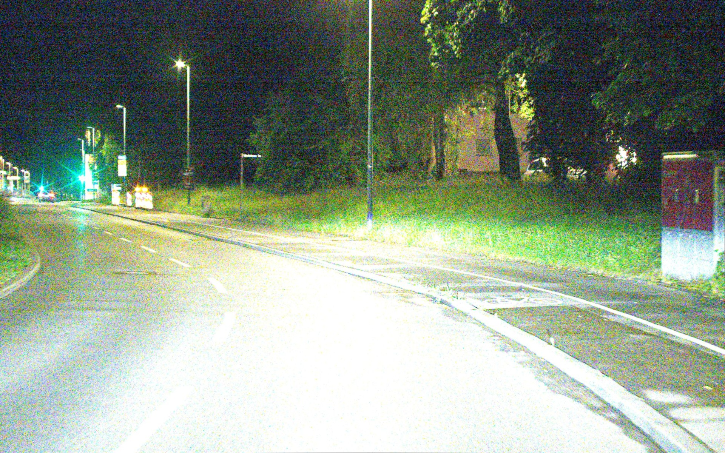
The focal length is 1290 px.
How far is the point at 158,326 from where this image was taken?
43.2 feet

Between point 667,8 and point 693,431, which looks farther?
point 667,8

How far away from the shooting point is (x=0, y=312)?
46.3 ft

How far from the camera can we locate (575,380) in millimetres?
10399

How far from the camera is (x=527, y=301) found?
646 inches

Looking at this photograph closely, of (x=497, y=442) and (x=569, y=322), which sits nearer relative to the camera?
(x=497, y=442)

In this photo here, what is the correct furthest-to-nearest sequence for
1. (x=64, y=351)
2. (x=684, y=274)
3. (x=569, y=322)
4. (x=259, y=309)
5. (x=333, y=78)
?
(x=333, y=78) > (x=684, y=274) > (x=259, y=309) > (x=569, y=322) > (x=64, y=351)

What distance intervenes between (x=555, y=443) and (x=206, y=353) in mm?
4445

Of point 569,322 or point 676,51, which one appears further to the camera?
point 676,51

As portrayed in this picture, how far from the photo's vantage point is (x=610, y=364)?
10.6 meters

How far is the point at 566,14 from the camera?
116 ft

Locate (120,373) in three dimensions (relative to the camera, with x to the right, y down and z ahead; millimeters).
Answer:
(-1856, 1166, 10030)

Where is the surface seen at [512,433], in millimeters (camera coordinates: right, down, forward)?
(959, 1326, 8138)

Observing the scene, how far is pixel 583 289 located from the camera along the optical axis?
17802mm

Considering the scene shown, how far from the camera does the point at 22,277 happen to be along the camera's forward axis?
59.3 feet

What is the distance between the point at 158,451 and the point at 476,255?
1866 cm

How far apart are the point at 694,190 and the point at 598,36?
432 inches

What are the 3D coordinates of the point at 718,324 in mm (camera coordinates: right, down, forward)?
(3730, 1067, 13486)

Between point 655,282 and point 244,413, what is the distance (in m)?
11.7

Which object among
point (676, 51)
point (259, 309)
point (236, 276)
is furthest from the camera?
point (236, 276)

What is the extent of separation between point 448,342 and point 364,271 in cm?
1016

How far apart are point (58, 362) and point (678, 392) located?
16.0 feet

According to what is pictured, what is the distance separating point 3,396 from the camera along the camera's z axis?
8916mm
